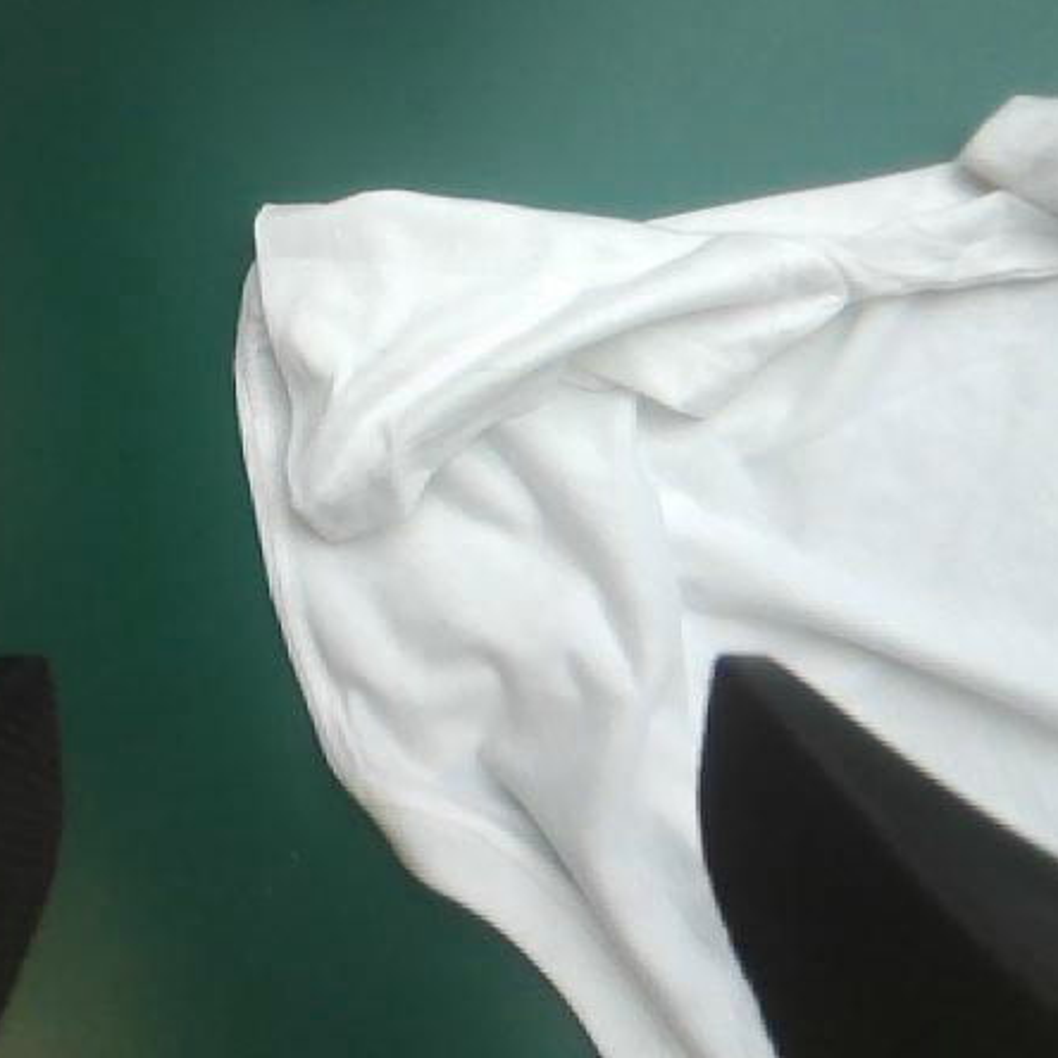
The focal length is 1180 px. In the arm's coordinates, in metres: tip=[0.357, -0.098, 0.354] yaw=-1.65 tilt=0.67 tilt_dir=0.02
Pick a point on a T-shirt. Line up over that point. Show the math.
T-shirt: pixel (577, 465)
Where the gripper would land: (453, 778)
Gap right in the picture ~ 0.044 m
Gap up in the picture ~ 0.092 m
Picture right, in the arm's axes = (cos(yaw), sin(yaw)) = (cos(-1.65), sin(-1.65)) = (-0.079, -0.997)
Picture up, in the arm's axes = (-sin(yaw), cos(yaw)) = (0.997, -0.079)
Move = gap right * picture right + gap up * picture up = 0.044 * (-0.079, -0.997) + 0.092 * (0.997, -0.079) = (0.088, -0.051) m
Goal = tip + move = (0.357, -0.098) + (0.088, -0.051) = (0.445, -0.149) m
Distance to move = sqrt(0.088**2 + (-0.051)**2) = 0.102 m
Lined up to begin with (within 0.02 m)? 0.102 >= 0.02, so no
